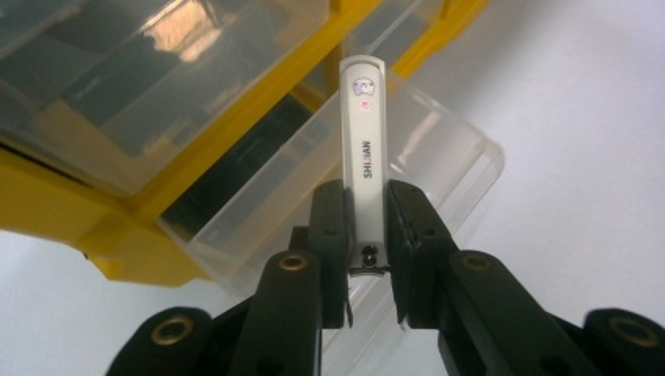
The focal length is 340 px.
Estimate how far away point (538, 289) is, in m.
0.221
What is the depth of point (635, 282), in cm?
22.1
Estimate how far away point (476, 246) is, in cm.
23.1
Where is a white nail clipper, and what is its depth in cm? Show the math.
Position in the image: (361, 68)
Edges: (362, 57), (366, 273)
Apparent size = √((366 - 362)² + (273 - 57)²) = 216 px
Actual size ≈ 6.3 cm
Depth = focal length · actual size / apparent size = 340 · 6.3 / 216 = 9.9 cm
